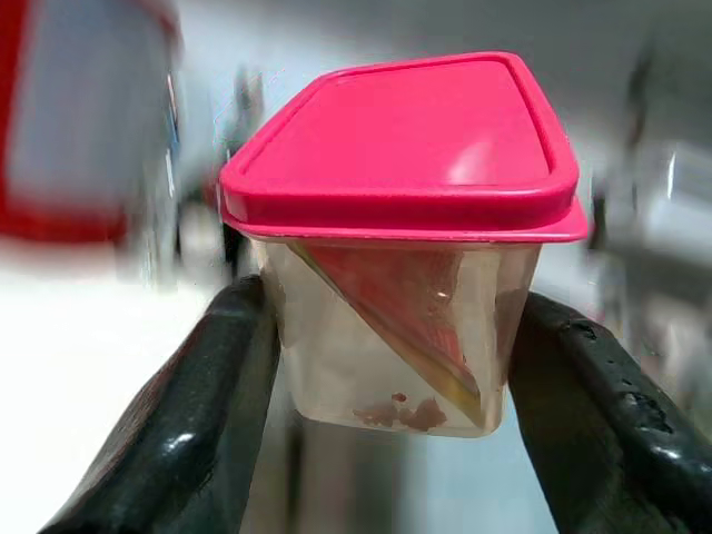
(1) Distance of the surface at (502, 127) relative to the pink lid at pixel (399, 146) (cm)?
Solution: 2.1 centimetres.
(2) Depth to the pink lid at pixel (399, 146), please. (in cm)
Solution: 8.6 centimetres.
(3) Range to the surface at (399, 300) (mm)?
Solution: 83 millimetres.
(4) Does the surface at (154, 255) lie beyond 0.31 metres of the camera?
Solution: Yes.
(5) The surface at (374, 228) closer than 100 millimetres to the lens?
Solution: Yes.
